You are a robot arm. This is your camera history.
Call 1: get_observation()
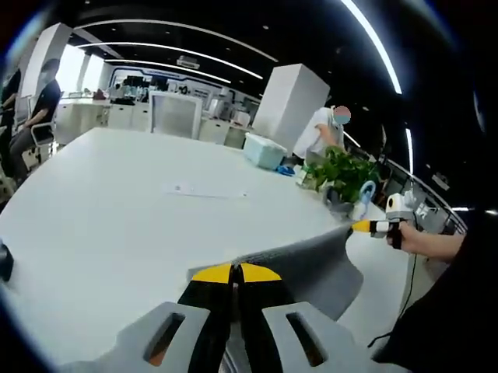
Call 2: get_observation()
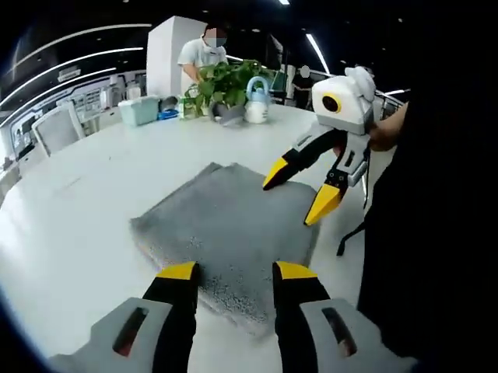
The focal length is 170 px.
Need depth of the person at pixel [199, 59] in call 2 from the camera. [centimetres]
~108.5 cm
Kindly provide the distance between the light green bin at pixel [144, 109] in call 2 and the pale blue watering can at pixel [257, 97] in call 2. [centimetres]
~52.7 cm
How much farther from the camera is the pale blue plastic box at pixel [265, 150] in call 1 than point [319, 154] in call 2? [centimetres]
58.5 cm
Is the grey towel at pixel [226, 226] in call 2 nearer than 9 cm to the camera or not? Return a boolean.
false
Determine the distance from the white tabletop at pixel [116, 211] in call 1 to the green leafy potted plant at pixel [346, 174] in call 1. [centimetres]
~83.0 cm
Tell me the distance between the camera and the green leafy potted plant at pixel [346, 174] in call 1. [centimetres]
~64.5 cm
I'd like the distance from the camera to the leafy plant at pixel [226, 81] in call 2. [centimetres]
~56.2 cm
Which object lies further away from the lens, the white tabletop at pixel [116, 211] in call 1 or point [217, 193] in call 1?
point [217, 193] in call 1
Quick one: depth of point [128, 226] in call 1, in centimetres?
~23.7 cm
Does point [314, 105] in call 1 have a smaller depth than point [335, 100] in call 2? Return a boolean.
false
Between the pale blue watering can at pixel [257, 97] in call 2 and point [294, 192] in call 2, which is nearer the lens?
point [294, 192] in call 2
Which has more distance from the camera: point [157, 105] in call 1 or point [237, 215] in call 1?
point [157, 105] in call 1
